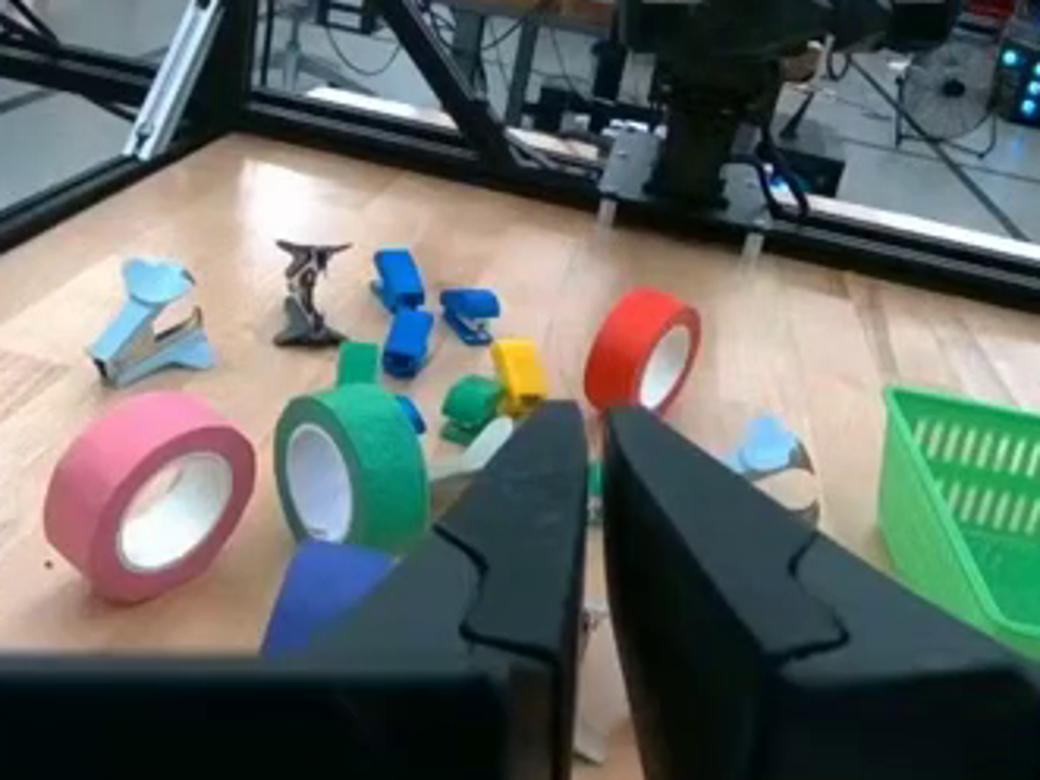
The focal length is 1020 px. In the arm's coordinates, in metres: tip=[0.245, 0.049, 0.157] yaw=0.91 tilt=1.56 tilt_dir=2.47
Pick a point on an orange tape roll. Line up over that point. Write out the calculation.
Orange tape roll: at (651, 331)
Going straight down, the gripper lands: below the image
Error right in the image: about 0.076 m
Error up in the image: about 0.315 m
Image right, in the arm's axes = (cos(yaw), sin(yaw)) = (cos(0.91), sin(0.91)) = (0.614, 0.790)
Image up, in the arm's axes = (-sin(yaw), cos(yaw)) = (-0.790, 0.614)
Move = error right * image right + error up * image up = 0.076 * (0.614, 0.790) + 0.315 * (-0.790, 0.614) = (-0.202, 0.253) m
Target = tip + move = (0.245, 0.049) + (-0.202, 0.253) = (0.043, 0.302) m
Length of the move = sqrt((-0.202)^2 + 0.253^2) = 0.324 m
Lined up before moving (within 0.02 m)? 0.324 >= 0.02, so no
